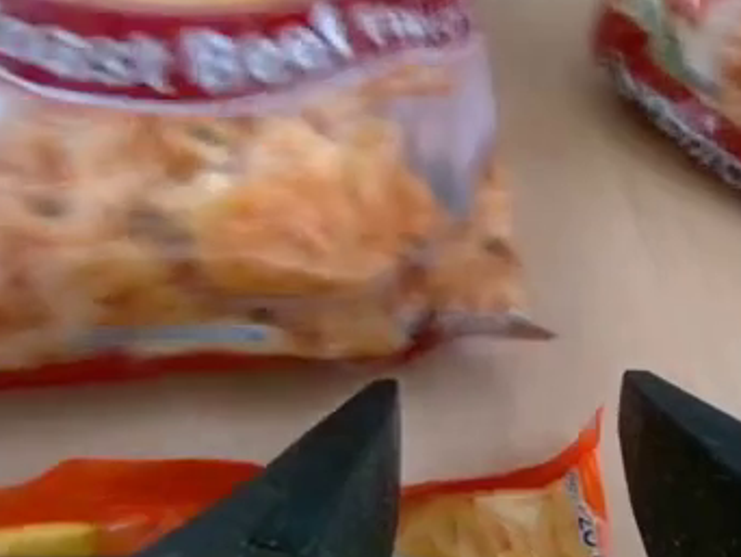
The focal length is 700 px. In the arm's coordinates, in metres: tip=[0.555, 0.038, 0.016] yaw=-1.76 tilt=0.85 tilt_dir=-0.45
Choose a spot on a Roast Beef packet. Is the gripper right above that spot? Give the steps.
Roast Beef packet: pixel (118, 191)
Where the gripper would land: (460, 450)
Offset right in the image ≈ -0.061 m
Offset up in the image ≈ 0.024 m
Image right, in the arm's axes = (cos(yaw), sin(yaw)) = (cos(-1.76), sin(-1.76)) = (-0.188, -0.982)
Image up, in the arm's axes = (-sin(yaw), cos(yaw)) = (0.982, -0.188)
Move = offset right × image right + offset up × image up = -0.061 × (-0.188, -0.982) + 0.024 × (0.982, -0.188) = (0.035, 0.055) m
Target = tip + move = (0.555, 0.038) + (0.035, 0.055) = (0.590, 0.093) m
Distance to move = √(0.035² + 0.055²) = 0.065 m
Lined up (within 0.02 m)? 0.065 ≥ 0.02, so no
